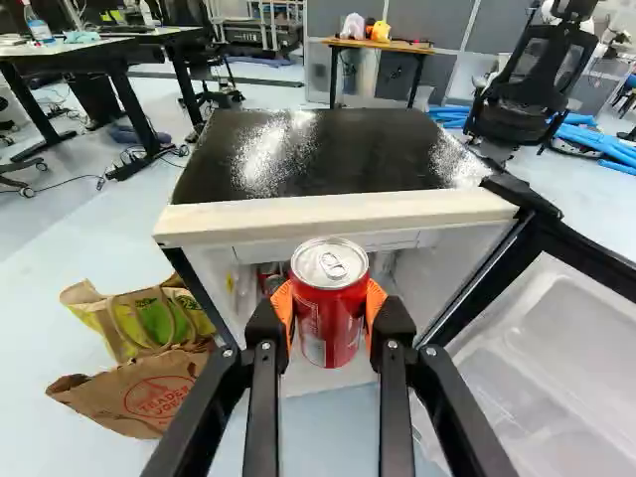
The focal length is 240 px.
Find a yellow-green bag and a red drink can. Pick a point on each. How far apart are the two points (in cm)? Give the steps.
Yellow-green bag: at (150, 322), depth ≈ 83.6 cm
Red drink can: at (330, 311), depth ≈ 15.9 cm
Gap across the image ≈ 66.9 cm
Depth gap = 83.6 - 15.9 = 67.7 cm
Straight-line distance = √(gap across the image² + depth gap²) = √(66.9² + 67.7²) = 95.2 cm
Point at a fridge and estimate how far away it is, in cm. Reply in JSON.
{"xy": [328, 149], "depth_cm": 38.8}
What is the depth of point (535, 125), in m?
1.491
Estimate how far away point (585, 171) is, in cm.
215.2
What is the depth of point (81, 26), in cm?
137.4
